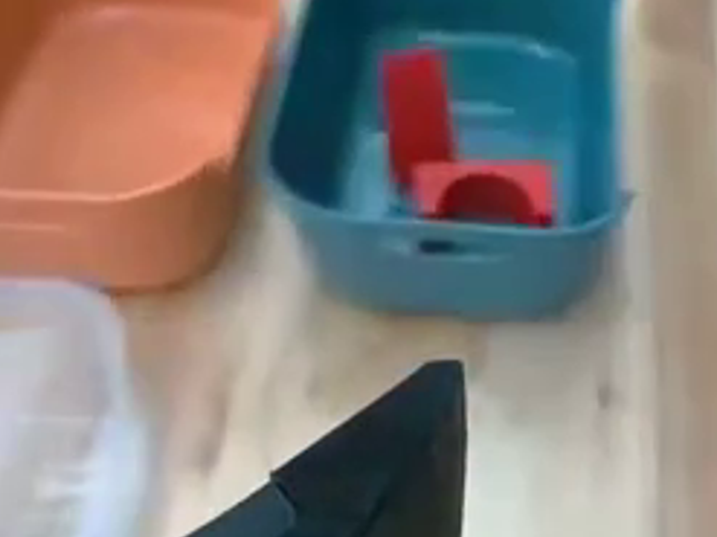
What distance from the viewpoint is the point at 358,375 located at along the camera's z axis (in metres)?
0.397

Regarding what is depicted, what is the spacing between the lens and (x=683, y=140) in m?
0.462

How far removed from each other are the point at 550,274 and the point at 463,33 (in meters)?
0.197

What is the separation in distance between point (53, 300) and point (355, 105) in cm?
19.4

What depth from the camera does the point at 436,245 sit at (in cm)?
35.8

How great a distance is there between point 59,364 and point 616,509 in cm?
23.1

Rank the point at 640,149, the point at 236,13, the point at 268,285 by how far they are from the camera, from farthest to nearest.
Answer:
the point at 236,13, the point at 640,149, the point at 268,285

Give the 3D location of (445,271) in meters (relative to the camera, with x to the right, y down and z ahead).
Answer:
(0.035, 0.001, 0.369)

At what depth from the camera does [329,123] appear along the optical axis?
1.475 ft

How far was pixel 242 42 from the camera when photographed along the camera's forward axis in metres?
0.515

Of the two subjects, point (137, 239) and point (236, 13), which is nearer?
point (137, 239)

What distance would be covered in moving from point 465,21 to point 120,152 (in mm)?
188

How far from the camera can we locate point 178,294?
42.7cm

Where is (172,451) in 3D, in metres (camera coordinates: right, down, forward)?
(-0.069, 0.070, 0.384)

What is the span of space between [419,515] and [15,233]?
33.3 centimetres

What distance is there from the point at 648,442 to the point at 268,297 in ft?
0.569

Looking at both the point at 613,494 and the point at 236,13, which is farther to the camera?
the point at 236,13

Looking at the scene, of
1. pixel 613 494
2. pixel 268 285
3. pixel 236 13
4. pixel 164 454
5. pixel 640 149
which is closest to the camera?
pixel 613 494

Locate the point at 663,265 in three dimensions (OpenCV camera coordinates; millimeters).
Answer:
(141, -1, 418)

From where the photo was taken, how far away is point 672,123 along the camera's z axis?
0.470 meters

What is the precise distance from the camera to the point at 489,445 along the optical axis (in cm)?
37.4

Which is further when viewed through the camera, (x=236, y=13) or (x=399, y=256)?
(x=236, y=13)

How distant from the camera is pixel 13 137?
0.482m
